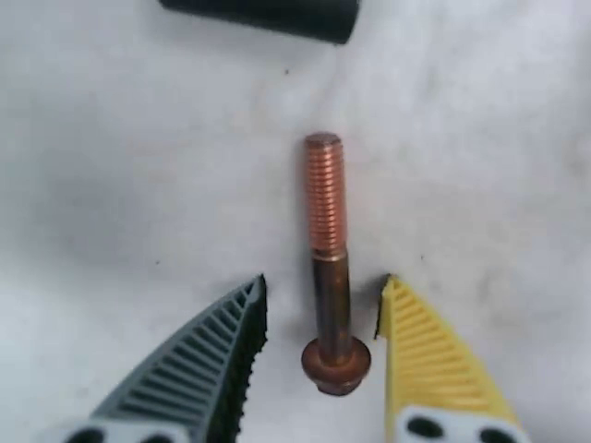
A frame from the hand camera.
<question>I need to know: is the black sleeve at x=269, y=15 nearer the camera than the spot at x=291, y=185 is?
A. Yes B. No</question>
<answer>A. Yes</answer>
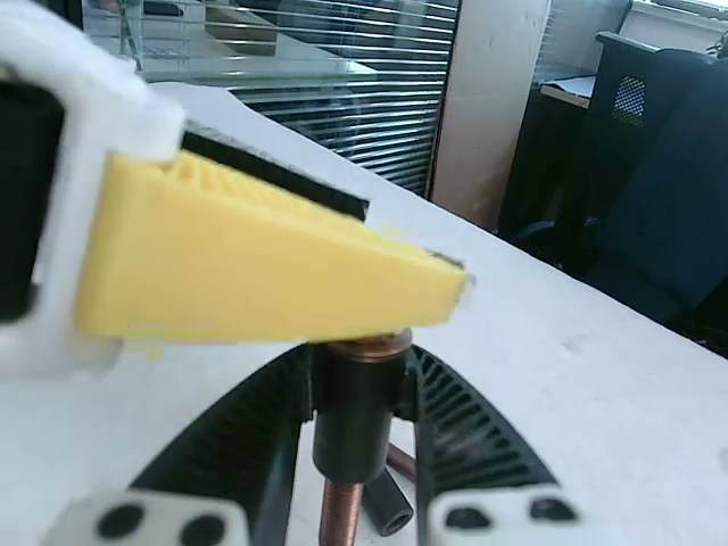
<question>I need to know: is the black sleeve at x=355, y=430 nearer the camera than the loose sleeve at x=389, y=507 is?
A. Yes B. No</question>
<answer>A. Yes</answer>
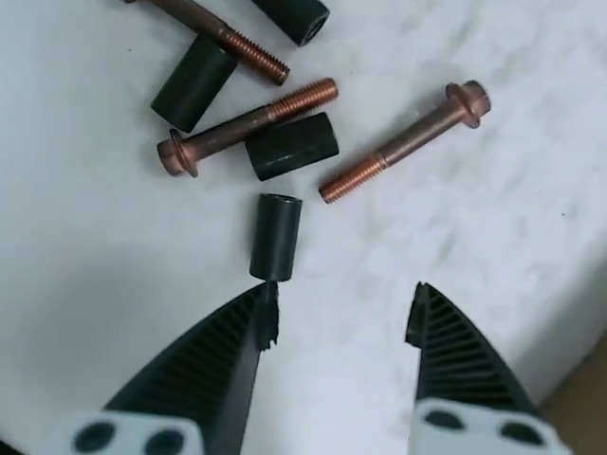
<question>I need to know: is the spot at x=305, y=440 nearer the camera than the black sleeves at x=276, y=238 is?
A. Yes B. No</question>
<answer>B. No</answer>
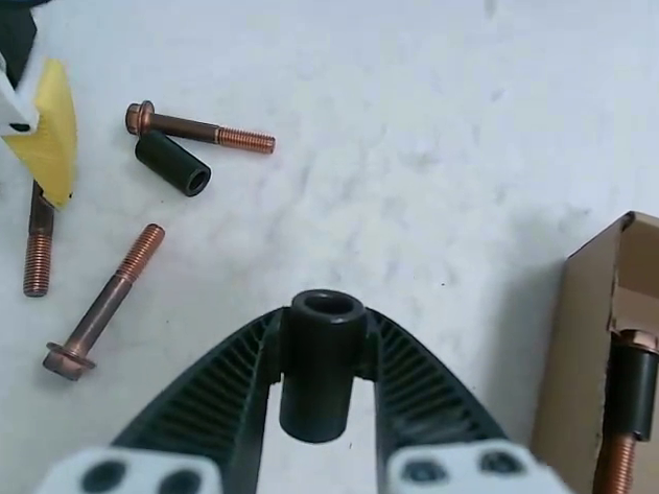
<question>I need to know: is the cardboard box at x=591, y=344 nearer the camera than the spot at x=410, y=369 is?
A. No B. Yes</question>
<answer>A. No</answer>
